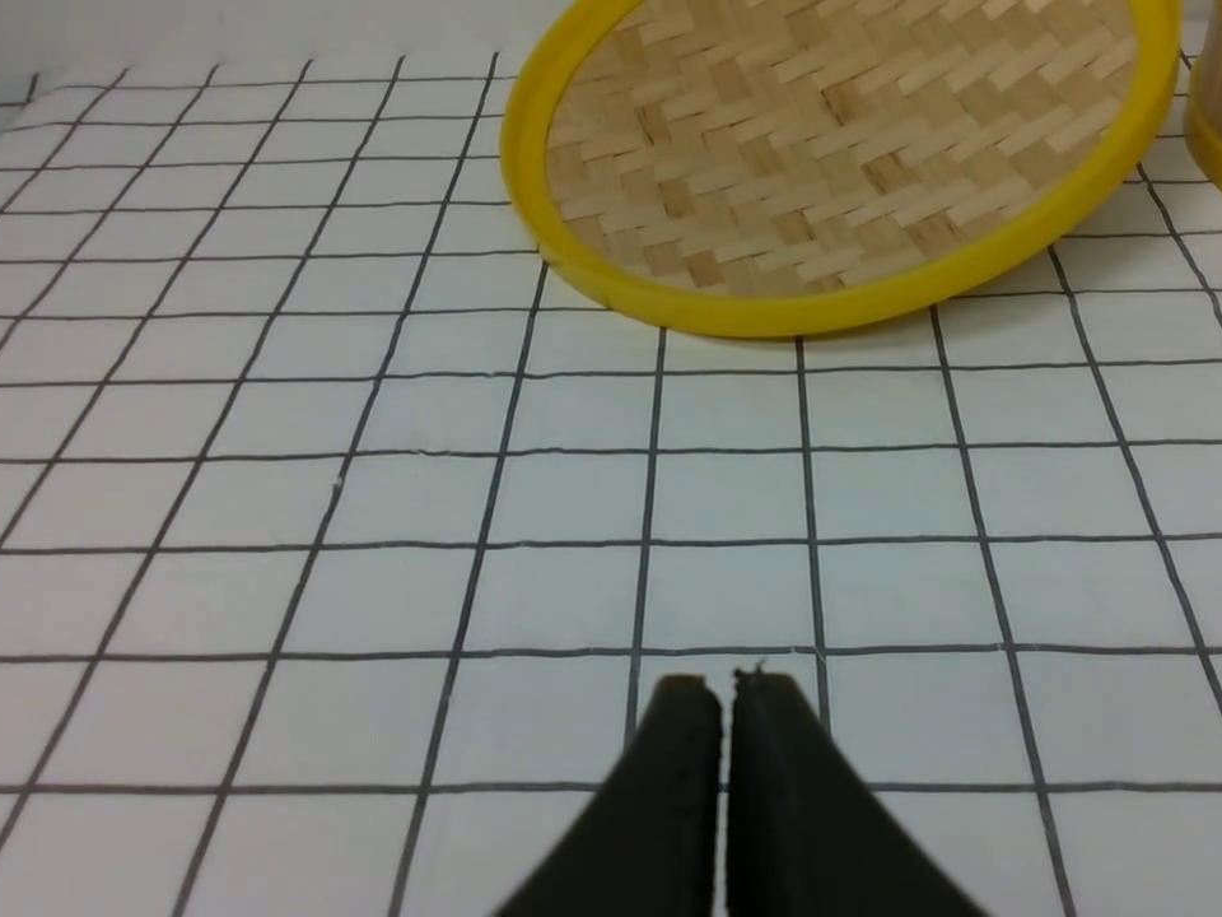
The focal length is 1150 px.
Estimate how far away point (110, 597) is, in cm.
31.9
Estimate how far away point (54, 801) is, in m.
0.271
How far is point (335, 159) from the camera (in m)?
0.509
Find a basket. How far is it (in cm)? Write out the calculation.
Position in the image: (793, 163)
Edges: (503, 168), (1130, 168)
Span in pixels = 1130 - 503 = 627 px
True span ≈ 23.3 cm
Depth = focal length * true span / span in pixels = 1150 * 23.3 / 627 = 42.7 cm
